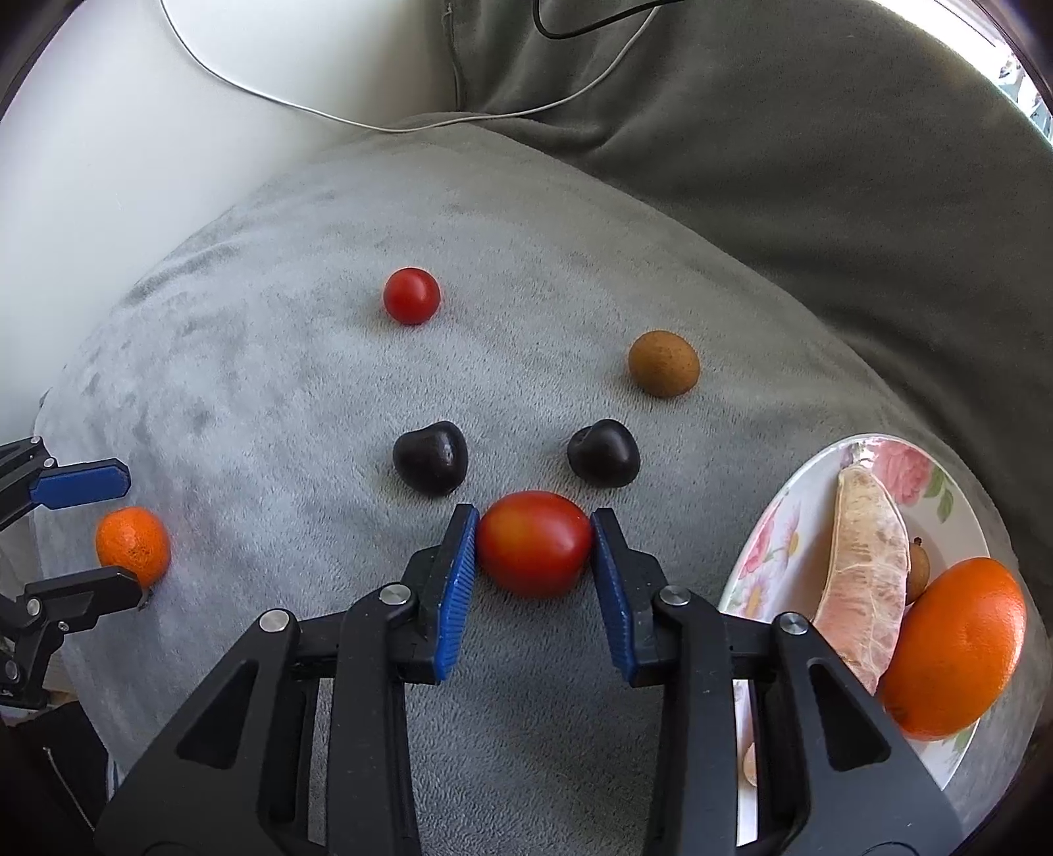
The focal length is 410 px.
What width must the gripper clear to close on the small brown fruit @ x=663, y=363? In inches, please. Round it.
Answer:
about 1 in
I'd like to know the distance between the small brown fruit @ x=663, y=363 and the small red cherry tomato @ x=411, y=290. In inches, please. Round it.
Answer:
about 4 in
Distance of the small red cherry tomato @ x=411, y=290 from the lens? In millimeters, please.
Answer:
about 160 mm
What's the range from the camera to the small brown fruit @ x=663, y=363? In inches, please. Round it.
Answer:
about 6 in
